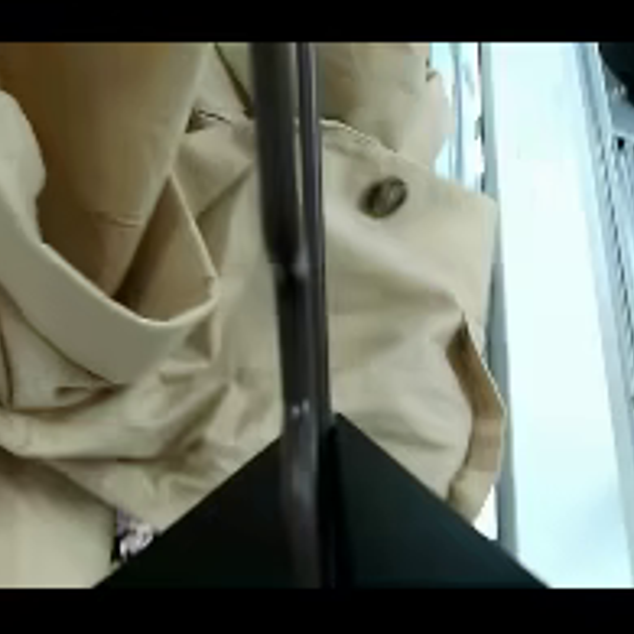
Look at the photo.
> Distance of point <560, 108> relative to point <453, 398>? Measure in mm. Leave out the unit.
367
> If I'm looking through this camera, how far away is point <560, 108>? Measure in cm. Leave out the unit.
52.7
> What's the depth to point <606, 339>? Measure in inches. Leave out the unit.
17.0
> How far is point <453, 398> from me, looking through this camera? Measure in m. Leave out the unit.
0.223
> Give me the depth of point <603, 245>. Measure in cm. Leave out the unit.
47.5
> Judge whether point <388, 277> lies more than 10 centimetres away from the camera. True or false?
True.
